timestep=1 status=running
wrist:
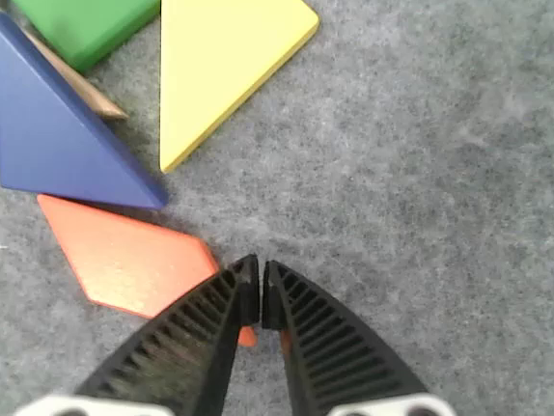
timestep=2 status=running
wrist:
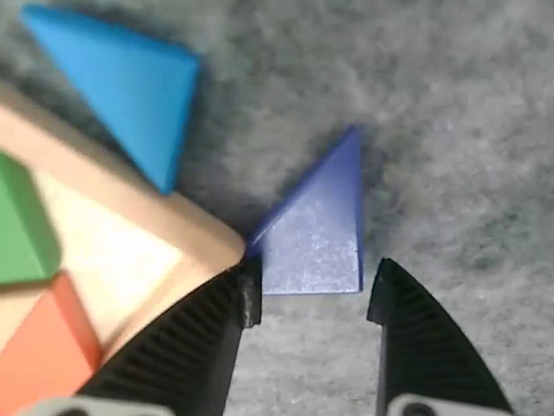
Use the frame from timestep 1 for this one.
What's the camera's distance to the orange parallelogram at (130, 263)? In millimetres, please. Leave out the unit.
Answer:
134
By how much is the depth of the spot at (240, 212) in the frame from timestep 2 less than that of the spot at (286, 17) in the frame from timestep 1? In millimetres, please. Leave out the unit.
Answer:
22
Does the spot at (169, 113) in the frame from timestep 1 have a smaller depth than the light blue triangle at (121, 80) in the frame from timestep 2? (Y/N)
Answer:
N.
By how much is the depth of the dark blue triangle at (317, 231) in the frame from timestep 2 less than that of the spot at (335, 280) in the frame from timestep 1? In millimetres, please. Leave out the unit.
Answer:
26
